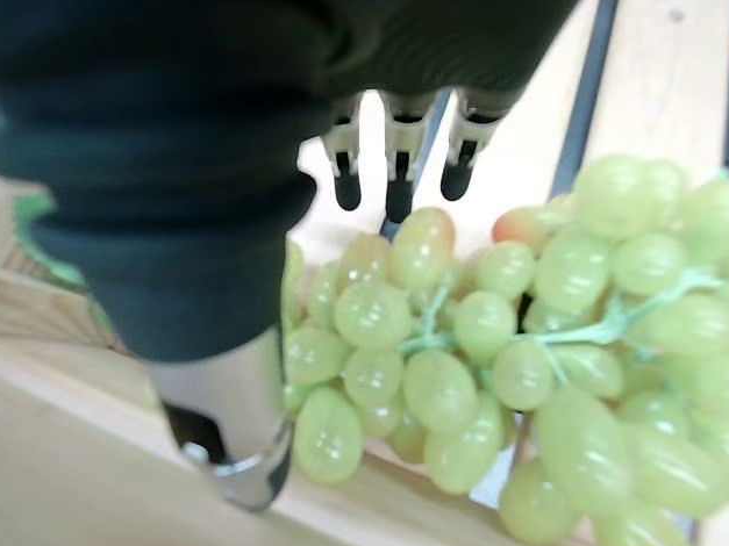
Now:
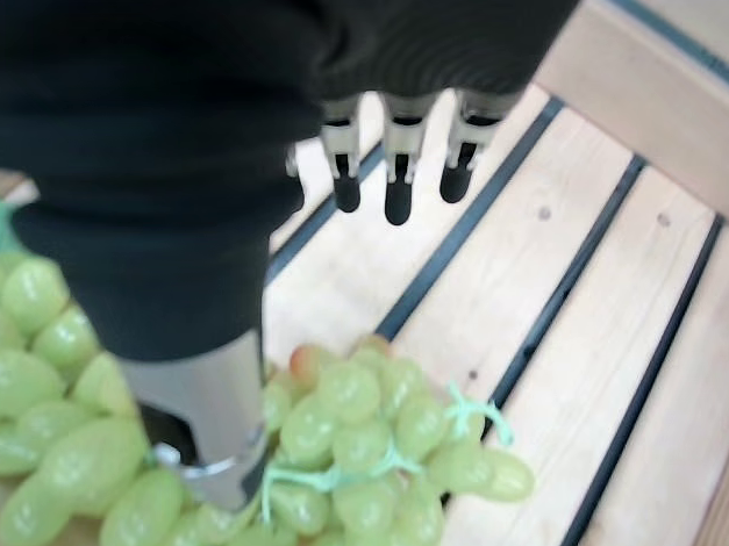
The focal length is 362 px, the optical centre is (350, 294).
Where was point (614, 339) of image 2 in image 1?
out of view
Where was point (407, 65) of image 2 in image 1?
on the gripper
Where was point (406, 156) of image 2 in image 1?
on the gripper
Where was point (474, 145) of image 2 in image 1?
on the gripper
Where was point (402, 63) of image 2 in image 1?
on the gripper
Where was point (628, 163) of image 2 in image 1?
out of view
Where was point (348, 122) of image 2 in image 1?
on the gripper
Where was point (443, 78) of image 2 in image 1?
on the gripper
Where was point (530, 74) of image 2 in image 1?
on the gripper
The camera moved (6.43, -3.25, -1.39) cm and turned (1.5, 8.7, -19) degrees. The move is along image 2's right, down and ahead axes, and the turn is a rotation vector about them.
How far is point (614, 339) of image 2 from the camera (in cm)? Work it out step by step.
In image 1: out of view, so can't triangulate
Estimated depth ~ 22.0 cm
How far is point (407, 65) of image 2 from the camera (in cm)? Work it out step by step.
In image 1: it moves with the camera, so can't triangulate
Estimated depth ~ 6.4 cm
